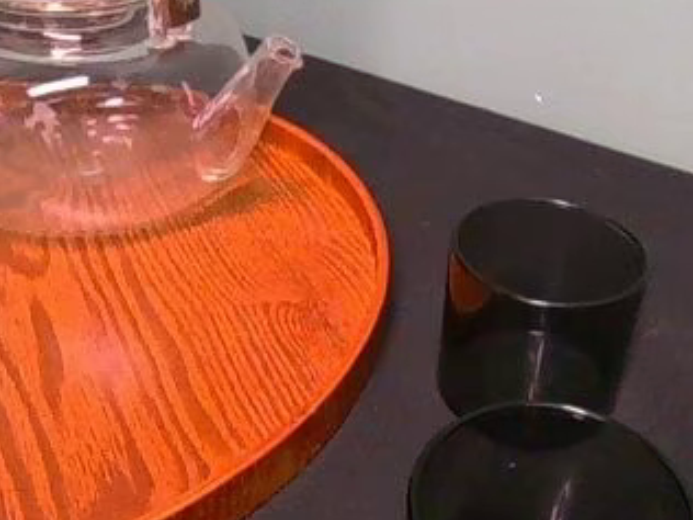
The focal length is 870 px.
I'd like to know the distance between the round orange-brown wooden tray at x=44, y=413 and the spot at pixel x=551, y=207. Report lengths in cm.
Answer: Around 18.3 cm.
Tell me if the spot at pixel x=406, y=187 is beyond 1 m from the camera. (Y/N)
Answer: N.
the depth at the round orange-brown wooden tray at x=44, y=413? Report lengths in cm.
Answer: Its depth is about 29.4 cm.
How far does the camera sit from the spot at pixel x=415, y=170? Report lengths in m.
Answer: That's 0.448 m.
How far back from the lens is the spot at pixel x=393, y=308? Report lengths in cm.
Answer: That's 34.7 cm.
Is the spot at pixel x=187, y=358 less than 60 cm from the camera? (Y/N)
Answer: Y.
